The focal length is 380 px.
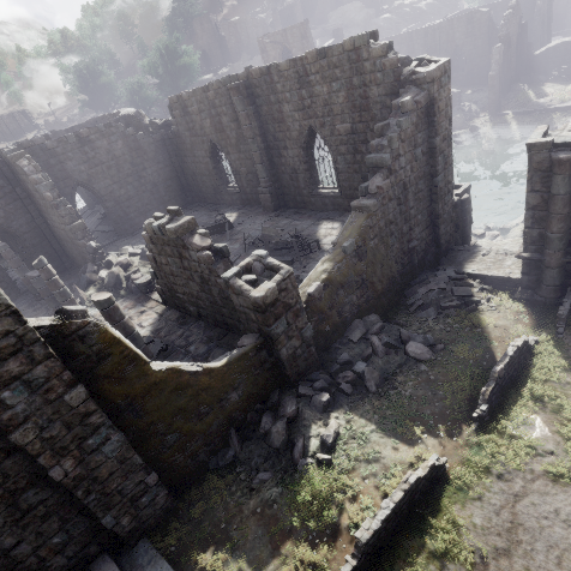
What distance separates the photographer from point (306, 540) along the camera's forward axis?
774 cm

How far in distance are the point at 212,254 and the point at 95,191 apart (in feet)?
58.8

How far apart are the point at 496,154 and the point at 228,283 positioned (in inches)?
1337

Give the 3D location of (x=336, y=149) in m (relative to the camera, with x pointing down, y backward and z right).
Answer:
(-6.17, -18.24, 2.40)

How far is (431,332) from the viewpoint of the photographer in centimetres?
1313

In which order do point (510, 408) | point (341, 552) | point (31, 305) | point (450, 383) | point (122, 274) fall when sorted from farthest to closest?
1. point (31, 305)
2. point (122, 274)
3. point (450, 383)
4. point (510, 408)
5. point (341, 552)

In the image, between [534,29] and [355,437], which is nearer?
[355,437]

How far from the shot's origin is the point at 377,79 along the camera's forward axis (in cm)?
1530

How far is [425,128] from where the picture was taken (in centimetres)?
1443

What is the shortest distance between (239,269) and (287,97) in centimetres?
1174

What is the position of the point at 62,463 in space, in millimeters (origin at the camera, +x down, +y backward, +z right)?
(3420, -7268, -4229)

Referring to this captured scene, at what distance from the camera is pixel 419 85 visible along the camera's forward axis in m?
14.0

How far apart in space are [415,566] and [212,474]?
5.47 m

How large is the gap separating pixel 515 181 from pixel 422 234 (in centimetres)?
2020

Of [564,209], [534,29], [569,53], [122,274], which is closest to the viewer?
[564,209]

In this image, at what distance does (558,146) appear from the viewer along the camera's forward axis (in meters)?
11.2

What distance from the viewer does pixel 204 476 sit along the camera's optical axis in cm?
990

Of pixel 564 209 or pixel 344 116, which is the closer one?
pixel 564 209

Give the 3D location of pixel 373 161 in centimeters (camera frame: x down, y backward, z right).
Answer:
(-418, -1342, 305)

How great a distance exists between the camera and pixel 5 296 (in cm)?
639

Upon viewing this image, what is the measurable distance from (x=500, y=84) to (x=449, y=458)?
41.5 metres

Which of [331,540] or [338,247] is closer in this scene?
[331,540]

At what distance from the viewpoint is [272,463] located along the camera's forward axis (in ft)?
31.3
